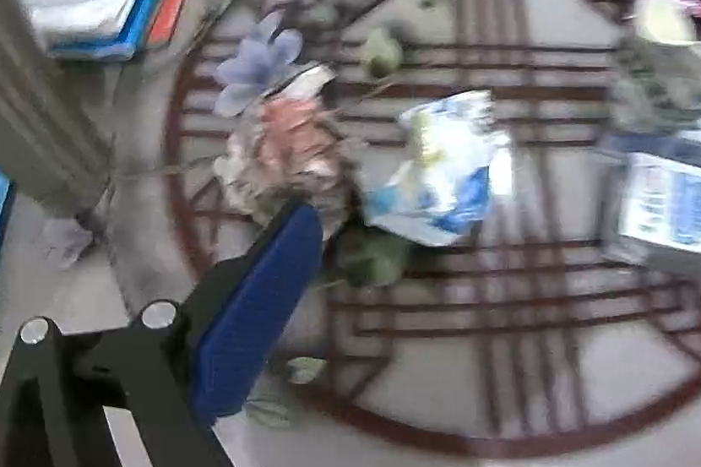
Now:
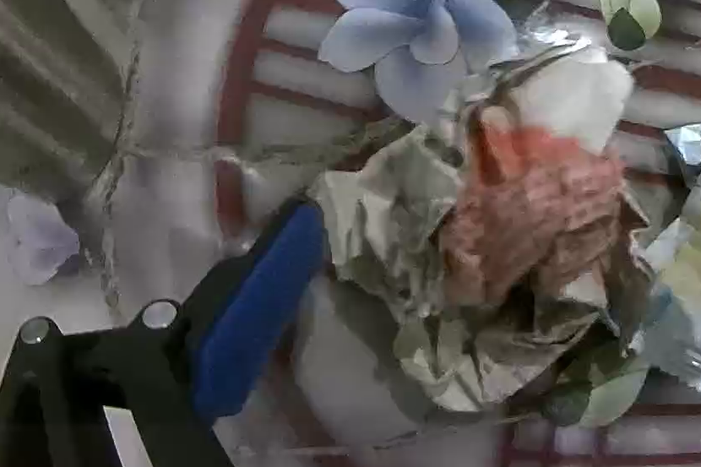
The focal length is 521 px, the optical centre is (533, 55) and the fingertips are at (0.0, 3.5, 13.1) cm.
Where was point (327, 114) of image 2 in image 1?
[222, 139]
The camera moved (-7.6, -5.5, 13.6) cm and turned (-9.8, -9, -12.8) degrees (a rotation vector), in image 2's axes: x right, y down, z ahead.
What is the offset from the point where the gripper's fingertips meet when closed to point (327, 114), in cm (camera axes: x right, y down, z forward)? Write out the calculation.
Same point in image 1: (222, 139)
Lens distortion: significant, but it mostly cancels in the depth
With the camera's turn undone = (222, 139) rotated by (9.8, 9, 12.8) degrees = (324, -10)
Shift in y = -10 - 114 = -124 px
Pixels from centre = -10 - 55 = -65 px
Depth = (focal length * move down - pixels from centre * move ahead) / shift = (521 * (-5.5) - (-65) * 13.6) / (-124) = (-2865.5 - (-884)) / (-124) = -1981.5 / (-124) = 16.0 cm
Right of the camera ~ -6.8 cm
Down from the camera ~ 1.9 cm
From the fingertips = (right, down, depth) - fingertips = (-6.8, 1.9, 16.0) - (0.0, 3.5, 13.1) = (-6.8, -1.6, 2.9) cm
Between the fingers? no
